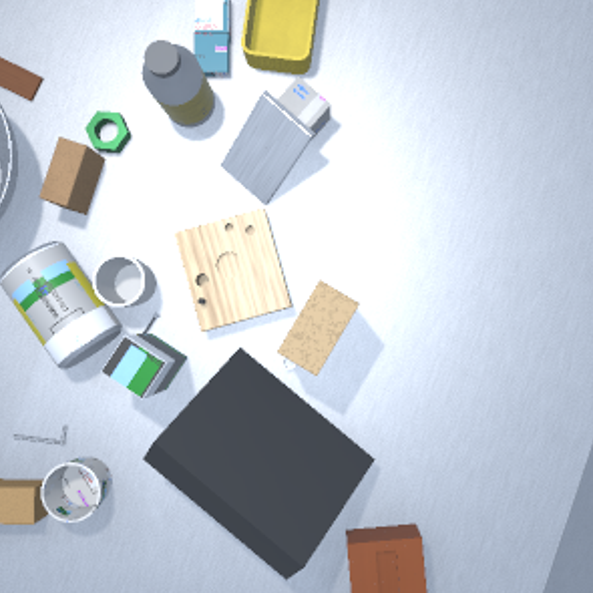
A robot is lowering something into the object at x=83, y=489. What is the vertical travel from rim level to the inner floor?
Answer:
approx. 5.1 cm
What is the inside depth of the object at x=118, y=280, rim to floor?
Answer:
approx. 6.4 cm
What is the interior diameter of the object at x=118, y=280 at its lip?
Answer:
approx. 4.5 cm
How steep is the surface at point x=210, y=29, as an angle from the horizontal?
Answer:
approx. 0°
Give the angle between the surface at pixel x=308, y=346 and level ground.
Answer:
approx. 0°
